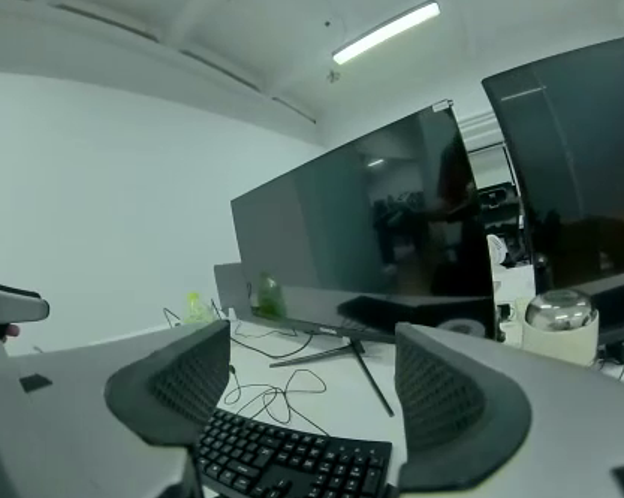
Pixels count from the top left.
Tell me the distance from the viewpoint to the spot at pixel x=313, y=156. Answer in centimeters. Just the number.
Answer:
331.2
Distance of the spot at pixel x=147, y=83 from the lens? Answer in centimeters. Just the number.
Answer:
153.3
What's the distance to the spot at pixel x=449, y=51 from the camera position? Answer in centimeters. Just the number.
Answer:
217.6
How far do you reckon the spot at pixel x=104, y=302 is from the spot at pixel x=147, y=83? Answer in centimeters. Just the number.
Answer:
202.1
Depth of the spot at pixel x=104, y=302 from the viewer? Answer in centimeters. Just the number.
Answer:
114.5
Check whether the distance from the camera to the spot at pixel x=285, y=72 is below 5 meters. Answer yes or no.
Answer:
Yes.
